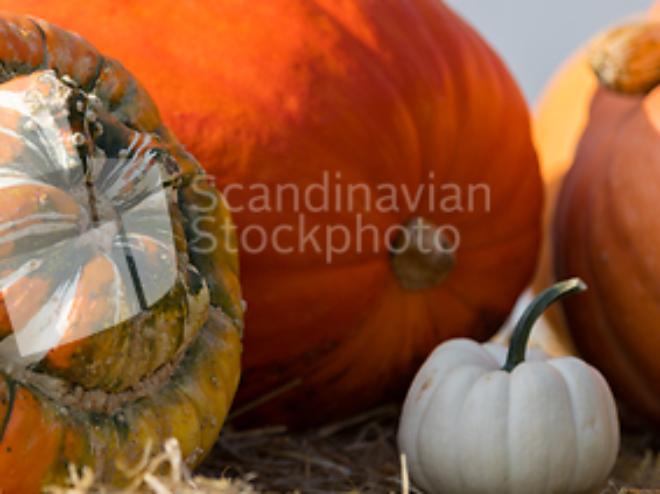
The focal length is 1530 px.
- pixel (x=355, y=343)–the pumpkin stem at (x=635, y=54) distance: 18.9 centimeters
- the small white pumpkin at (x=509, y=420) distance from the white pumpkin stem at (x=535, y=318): 5.0 centimeters
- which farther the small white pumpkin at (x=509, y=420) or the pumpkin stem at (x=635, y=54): the pumpkin stem
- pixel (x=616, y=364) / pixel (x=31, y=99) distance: 33.2 centimeters
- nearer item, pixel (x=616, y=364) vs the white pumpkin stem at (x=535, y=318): the white pumpkin stem at (x=535, y=318)
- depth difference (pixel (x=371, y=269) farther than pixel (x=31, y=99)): 12.3 centimeters
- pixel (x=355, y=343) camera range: 67.9 centimeters
